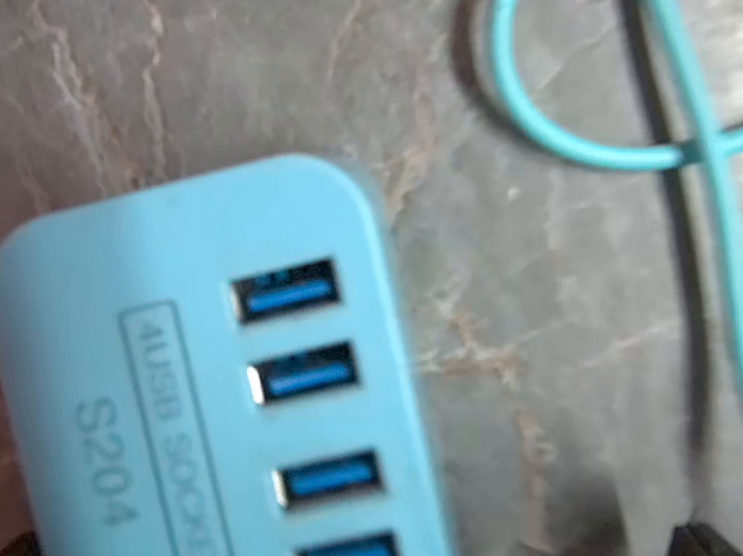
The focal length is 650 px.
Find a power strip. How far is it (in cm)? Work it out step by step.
Location: (207, 373)
Opposite edges: (40, 542), (431, 456)
Apparent size = sqrt((431 - 40)^2 + (542 - 456)^2) = 400 px
Real size ≈ 4.9 cm
Distance = focal length * real size / apparent size = 650 * 4.9 / 400 = 8.0 cm
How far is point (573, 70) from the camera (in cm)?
10.3
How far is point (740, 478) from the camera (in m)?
0.105
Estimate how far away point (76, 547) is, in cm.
7.8
